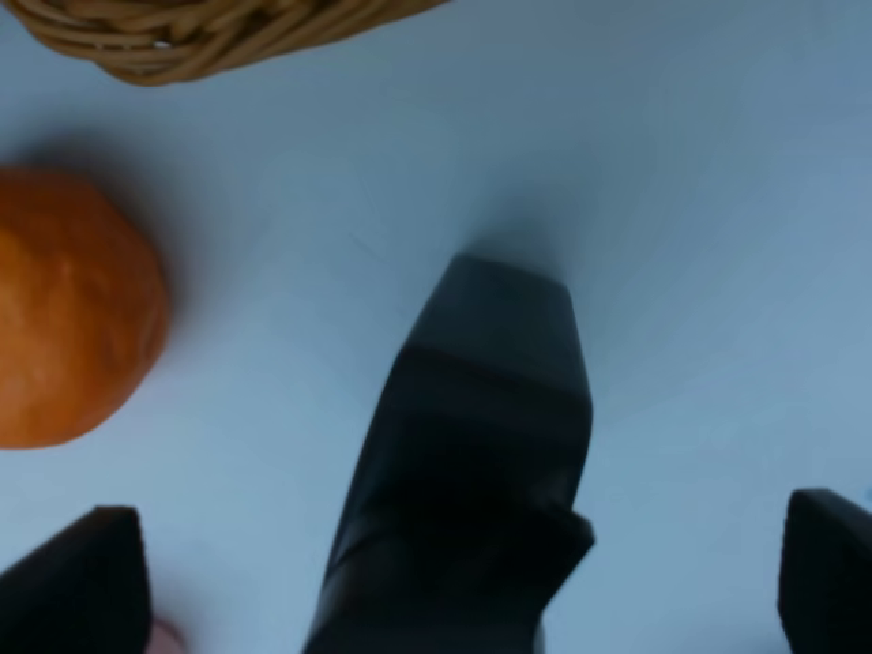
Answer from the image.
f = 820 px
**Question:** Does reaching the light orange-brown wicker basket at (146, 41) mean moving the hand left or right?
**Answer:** left

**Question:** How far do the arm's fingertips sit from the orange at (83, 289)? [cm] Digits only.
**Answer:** 11.6

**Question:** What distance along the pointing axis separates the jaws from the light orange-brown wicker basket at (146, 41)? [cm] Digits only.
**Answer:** 8.7

